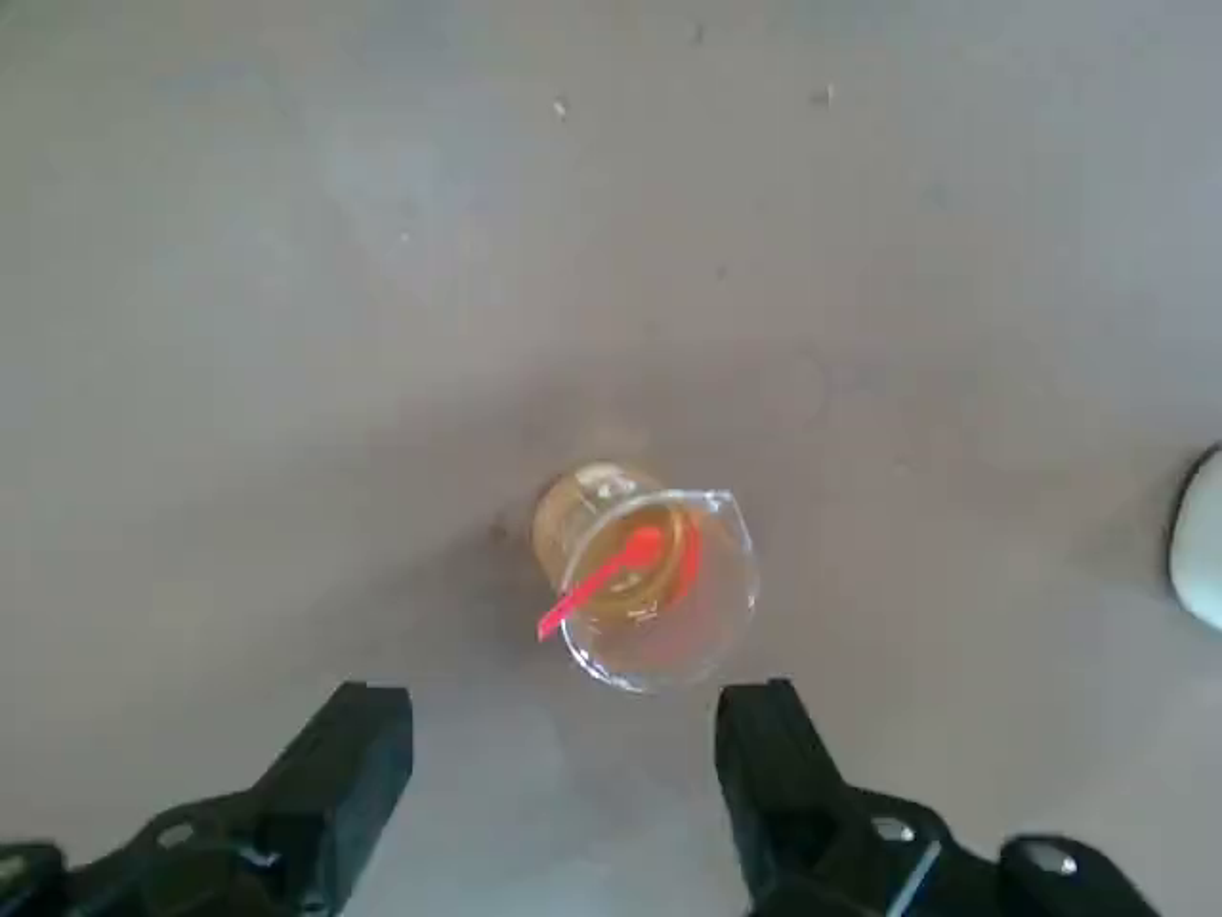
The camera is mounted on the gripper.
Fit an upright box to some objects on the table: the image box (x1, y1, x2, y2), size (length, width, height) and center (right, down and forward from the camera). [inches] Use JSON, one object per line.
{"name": "clear plastic cup", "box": [531, 462, 758, 693], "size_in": [3.1, 3.0, 3.7], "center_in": [0.3, 1.7, 12.5]}

